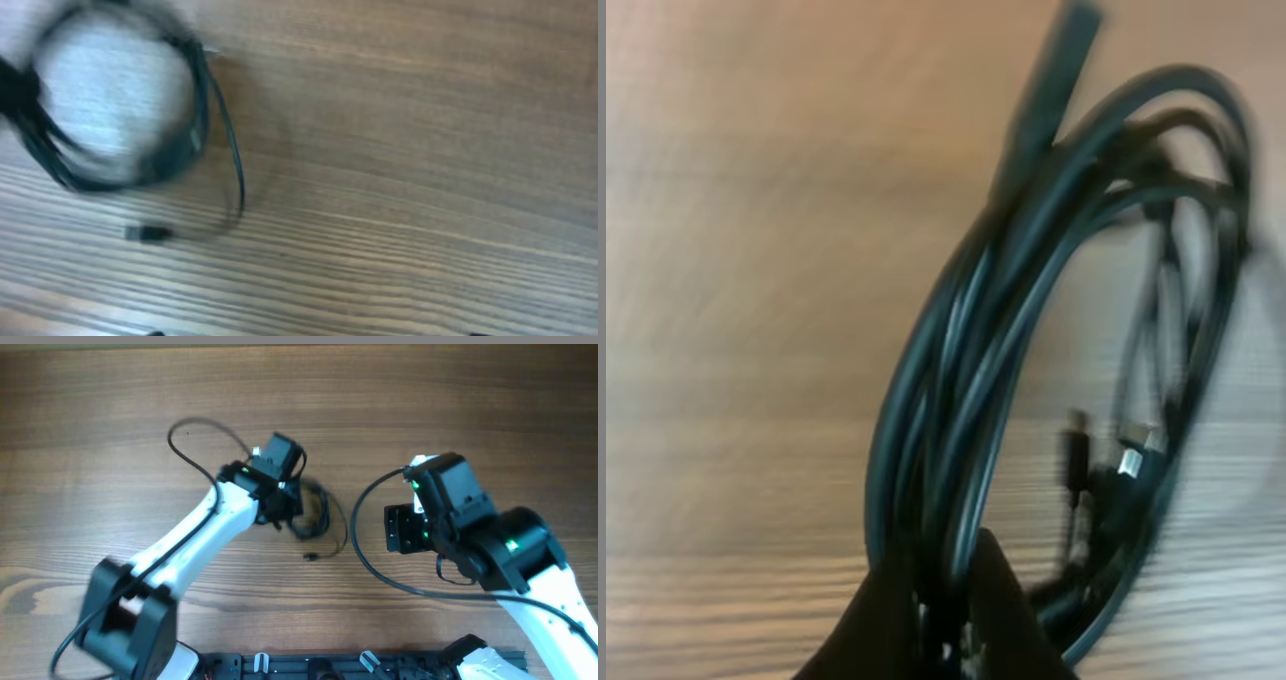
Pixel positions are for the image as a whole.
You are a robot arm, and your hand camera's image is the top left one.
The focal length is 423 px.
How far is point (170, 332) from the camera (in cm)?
33.7
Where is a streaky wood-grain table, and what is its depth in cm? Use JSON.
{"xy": [497, 163], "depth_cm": 32.2}
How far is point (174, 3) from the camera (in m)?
0.341
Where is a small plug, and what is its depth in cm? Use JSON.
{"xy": [147, 235], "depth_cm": 33.9}
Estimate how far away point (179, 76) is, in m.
0.340
